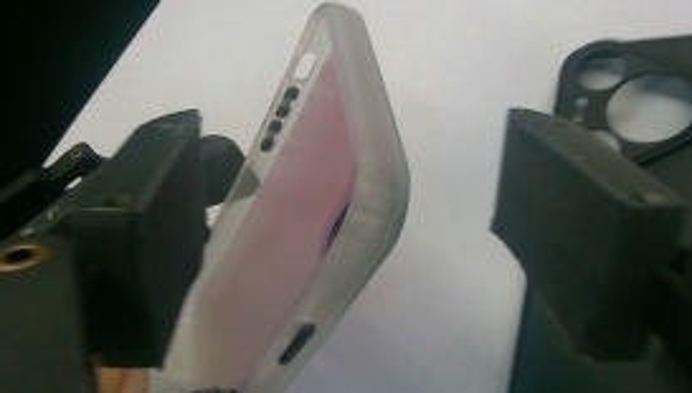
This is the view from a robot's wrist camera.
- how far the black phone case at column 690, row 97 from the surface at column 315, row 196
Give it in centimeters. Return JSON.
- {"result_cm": 15.5}
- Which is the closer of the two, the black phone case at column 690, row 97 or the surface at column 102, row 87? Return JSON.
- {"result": "black phone case at column 690, row 97"}
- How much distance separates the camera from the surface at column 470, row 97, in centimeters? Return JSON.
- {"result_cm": 26.5}
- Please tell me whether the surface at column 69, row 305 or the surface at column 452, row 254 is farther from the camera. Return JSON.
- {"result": "surface at column 452, row 254"}
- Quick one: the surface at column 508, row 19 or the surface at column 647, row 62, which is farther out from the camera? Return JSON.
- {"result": "surface at column 508, row 19"}
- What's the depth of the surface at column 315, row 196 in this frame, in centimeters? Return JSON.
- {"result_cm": 13.5}
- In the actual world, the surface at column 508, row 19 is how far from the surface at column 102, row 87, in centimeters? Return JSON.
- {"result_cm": 36.8}
